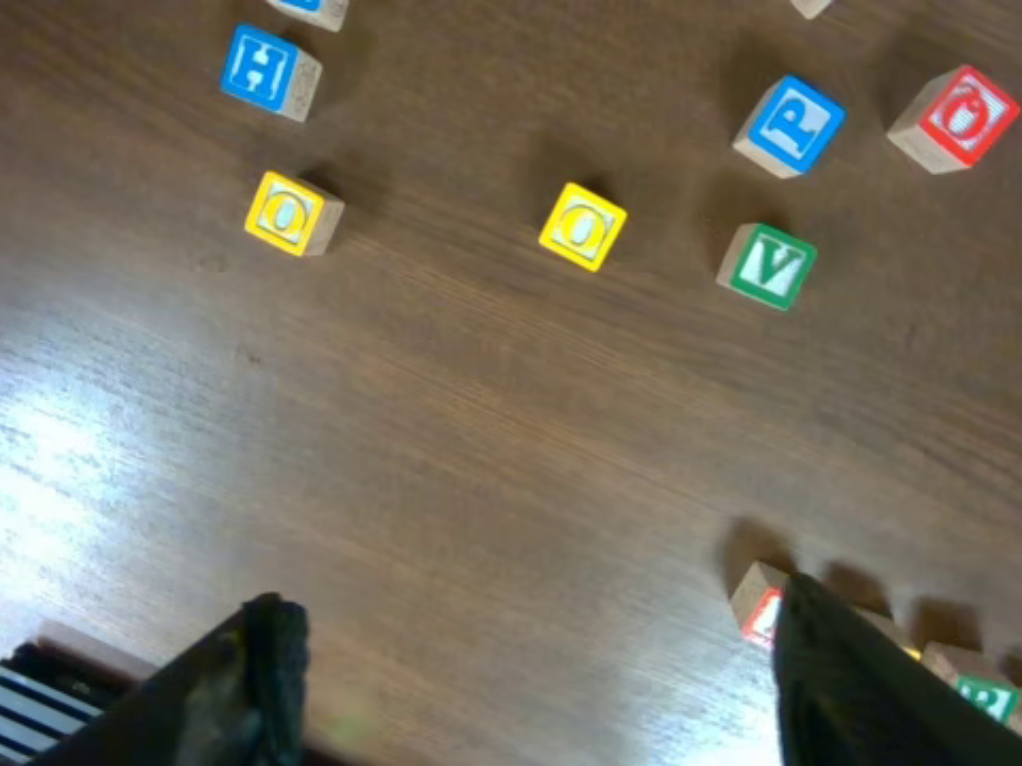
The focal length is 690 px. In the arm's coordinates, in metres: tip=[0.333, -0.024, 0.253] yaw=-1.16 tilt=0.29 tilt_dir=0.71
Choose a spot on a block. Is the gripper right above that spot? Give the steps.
Block: pixel (963, 113)
Going straight down, the gripper lands at: (559, 357)
Error right in the picture: about 0.167 m
Error up in the picture: about 0.111 m
Picture right, in the arm's axes = (cos(yaw), sin(yaw)) = (cos(-1.16), sin(-1.16)) = (0.399, -0.917)
Picture up, in the arm's axes = (-sin(yaw), cos(yaw)) = (0.917, 0.399)
Move = error right * picture right + error up * picture up = 0.167 * (0.399, -0.917) + 0.111 * (0.917, 0.399) = (0.168, -0.109) m
New position = tip + move = (0.333, -0.024) + (0.168, -0.109) = (0.501, -0.133) m
Distance to move = sqrt(0.168^2 + (-0.109)^2) = 0.200 m
Lined up (within 0.02 m)? 0.200 >= 0.02, so no
